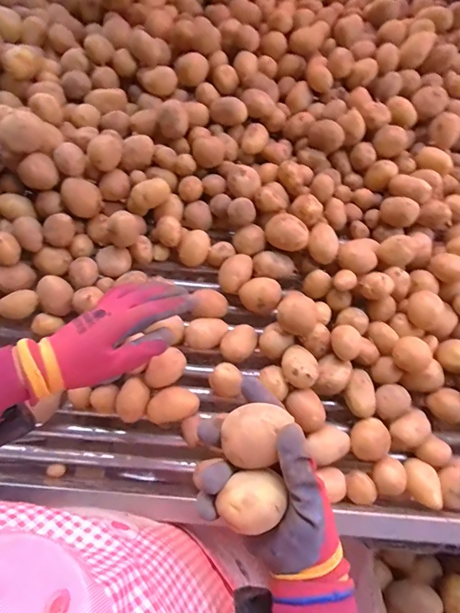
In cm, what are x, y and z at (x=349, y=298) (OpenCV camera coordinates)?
(16.7, -1.2, 52.4)

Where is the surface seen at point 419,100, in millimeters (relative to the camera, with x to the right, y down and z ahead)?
(300, -327, 596)

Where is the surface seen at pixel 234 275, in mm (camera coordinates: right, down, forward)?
(7, -43, 520)

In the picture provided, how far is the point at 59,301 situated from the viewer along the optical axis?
1.655 ft

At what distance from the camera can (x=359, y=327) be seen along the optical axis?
513 mm

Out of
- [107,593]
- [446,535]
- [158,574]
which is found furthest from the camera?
[446,535]

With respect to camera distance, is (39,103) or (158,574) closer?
(158,574)

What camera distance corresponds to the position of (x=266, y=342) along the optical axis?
50.6cm

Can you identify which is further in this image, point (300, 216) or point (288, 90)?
point (288, 90)

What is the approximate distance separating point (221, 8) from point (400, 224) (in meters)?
0.502

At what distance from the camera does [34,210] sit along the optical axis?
54.0 cm

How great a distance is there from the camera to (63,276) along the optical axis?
21.44 inches

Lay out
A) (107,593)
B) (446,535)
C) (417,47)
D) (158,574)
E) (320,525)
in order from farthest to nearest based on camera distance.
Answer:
(417,47) > (446,535) > (158,574) > (320,525) > (107,593)

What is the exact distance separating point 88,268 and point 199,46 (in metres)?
0.400

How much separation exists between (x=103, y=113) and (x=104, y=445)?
492 mm

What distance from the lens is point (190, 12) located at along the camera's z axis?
701 millimetres

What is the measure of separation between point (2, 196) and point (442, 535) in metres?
0.704

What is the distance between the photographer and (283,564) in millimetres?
293

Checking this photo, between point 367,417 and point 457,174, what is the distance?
0.420 m

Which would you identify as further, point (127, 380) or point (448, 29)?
point (448, 29)

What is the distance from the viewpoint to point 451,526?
0.425 meters

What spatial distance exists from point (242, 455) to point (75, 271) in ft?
1.186

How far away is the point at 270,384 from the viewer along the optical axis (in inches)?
18.73
